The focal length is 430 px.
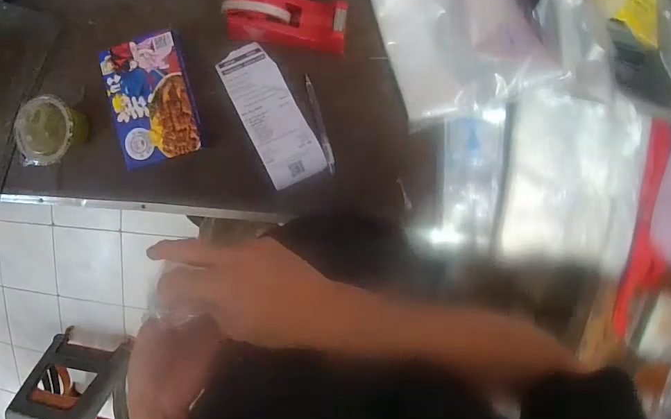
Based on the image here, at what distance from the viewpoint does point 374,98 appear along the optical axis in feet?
1.972

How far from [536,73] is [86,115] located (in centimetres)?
66.9

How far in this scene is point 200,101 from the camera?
566mm

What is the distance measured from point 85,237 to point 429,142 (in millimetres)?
1341

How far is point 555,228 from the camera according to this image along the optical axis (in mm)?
642

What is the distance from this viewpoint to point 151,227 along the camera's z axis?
1.466 metres

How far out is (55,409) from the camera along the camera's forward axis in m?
1.073

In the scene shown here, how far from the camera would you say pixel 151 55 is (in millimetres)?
509

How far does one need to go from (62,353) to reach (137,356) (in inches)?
58.18

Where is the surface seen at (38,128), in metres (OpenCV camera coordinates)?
(-0.389, -0.121, 0.469)

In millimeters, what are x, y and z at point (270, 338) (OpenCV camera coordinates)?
(-52, 107, 344)

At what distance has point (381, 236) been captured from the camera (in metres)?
0.636

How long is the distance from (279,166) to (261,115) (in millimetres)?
77

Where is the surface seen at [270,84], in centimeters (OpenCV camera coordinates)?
(-8.6, -17.7, 58.1)

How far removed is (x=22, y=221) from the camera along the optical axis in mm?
1336

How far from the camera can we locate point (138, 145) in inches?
20.72
